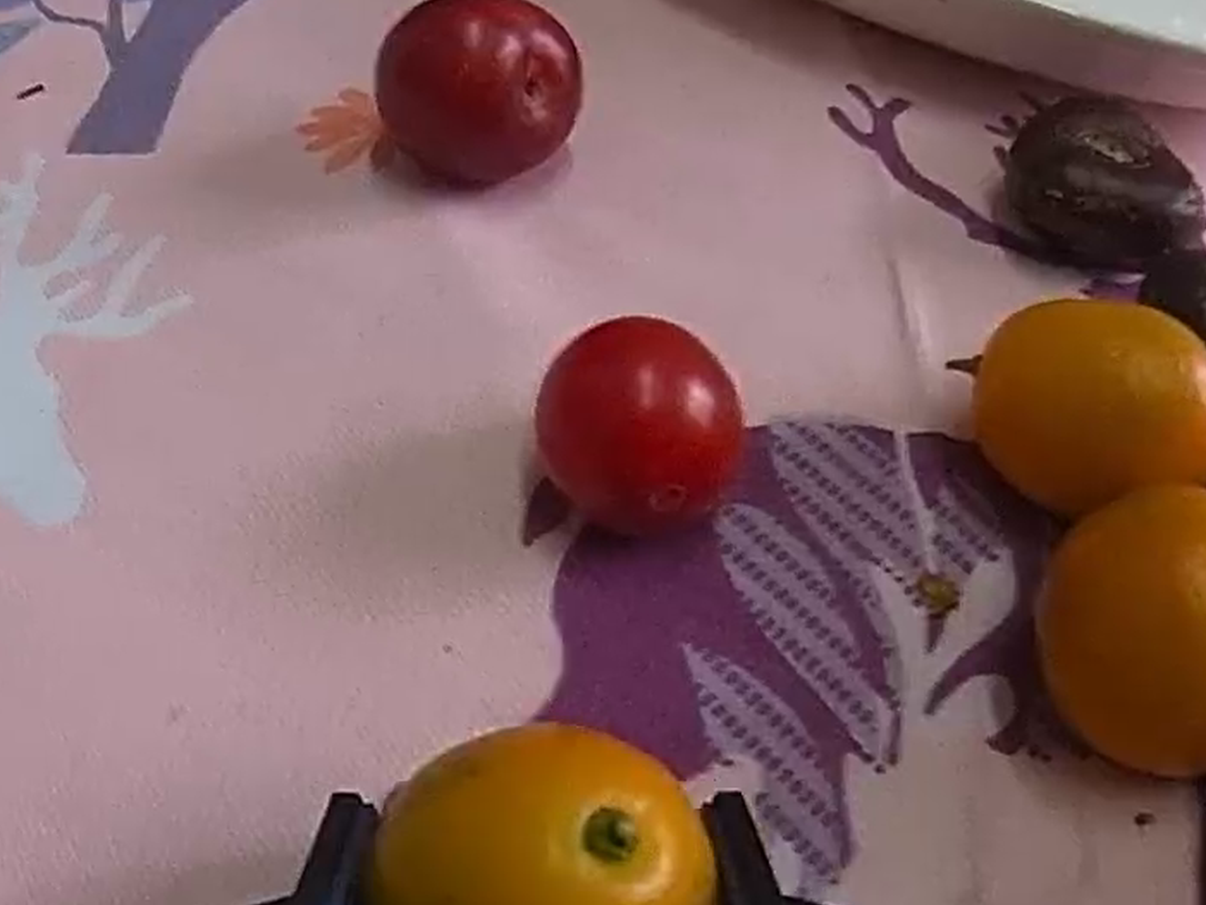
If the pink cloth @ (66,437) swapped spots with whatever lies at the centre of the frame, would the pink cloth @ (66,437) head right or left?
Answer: right
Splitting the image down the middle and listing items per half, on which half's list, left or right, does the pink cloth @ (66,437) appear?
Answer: left
